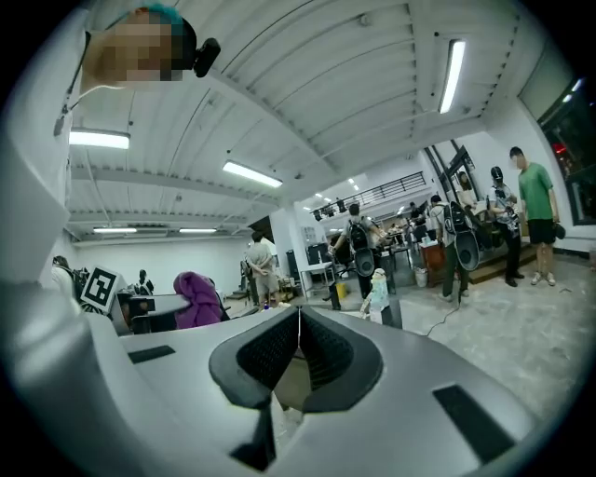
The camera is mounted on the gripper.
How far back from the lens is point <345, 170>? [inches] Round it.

About 114 in

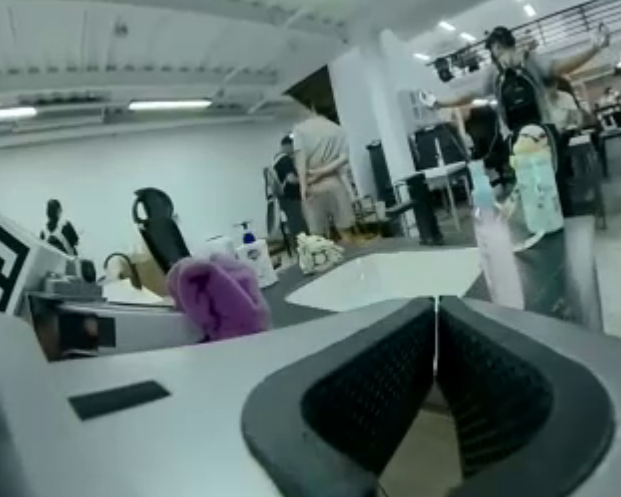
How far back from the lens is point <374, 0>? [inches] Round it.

About 104 in

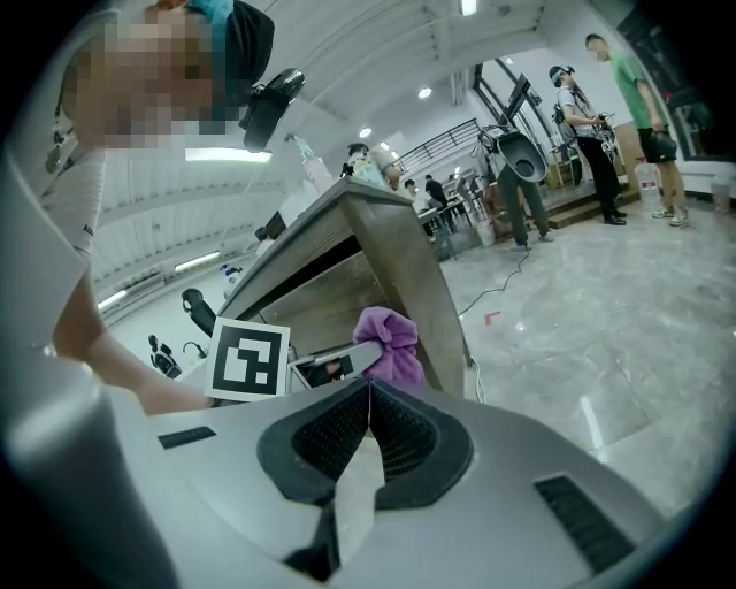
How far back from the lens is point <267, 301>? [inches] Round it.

About 15 in

